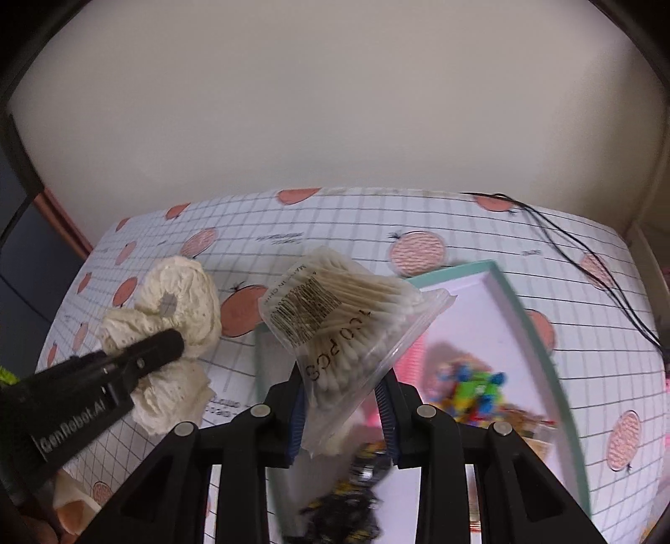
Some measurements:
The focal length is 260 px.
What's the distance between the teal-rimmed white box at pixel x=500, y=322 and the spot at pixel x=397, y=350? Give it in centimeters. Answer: 16.3 cm
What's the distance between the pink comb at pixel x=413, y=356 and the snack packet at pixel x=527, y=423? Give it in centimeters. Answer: 10.6 cm
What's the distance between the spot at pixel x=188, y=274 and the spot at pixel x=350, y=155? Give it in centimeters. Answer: 32.0 cm
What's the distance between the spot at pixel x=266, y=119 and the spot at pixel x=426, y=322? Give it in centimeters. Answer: 40.6 cm
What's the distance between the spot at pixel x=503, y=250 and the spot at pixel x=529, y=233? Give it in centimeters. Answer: 6.1 cm
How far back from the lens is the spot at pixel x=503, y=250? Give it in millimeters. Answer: 250 mm
